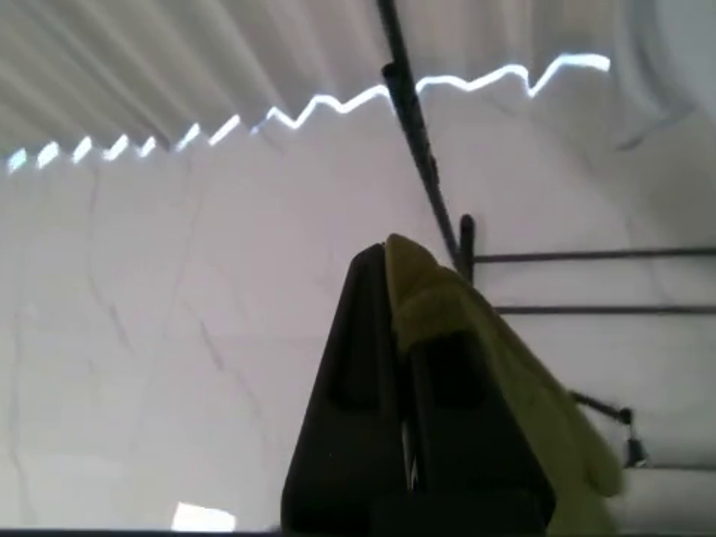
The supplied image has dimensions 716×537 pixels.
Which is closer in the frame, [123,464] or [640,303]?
[640,303]

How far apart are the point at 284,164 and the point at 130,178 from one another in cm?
65.3

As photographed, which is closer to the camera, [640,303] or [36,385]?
[640,303]

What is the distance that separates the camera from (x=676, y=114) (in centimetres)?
73.4

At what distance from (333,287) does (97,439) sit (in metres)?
0.828

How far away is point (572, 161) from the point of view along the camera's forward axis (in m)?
1.337

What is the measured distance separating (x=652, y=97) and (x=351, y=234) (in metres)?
0.864

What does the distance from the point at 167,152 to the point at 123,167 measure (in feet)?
0.664

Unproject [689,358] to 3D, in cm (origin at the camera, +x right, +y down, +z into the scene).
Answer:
(72.1, 19.7, 106.5)

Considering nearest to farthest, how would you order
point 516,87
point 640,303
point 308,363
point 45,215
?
point 640,303 → point 308,363 → point 516,87 → point 45,215

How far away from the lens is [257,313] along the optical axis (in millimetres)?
1428

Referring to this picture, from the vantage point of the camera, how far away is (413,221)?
140.8 cm

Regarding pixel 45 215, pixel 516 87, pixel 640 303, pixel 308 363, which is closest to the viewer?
pixel 640 303

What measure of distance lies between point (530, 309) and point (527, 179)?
38.1 cm

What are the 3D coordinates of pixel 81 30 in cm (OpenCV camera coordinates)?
(-81.3, -70.1, 139.6)

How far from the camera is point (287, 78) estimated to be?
1.562 m

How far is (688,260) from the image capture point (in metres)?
1.146

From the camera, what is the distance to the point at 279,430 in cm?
125.7

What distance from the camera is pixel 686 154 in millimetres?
1247

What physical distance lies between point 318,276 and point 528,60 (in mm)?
880

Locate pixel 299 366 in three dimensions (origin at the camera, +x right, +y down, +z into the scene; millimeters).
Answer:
(-160, 267, 1320)

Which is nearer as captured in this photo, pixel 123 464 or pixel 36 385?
pixel 123 464

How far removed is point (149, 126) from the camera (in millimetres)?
1807
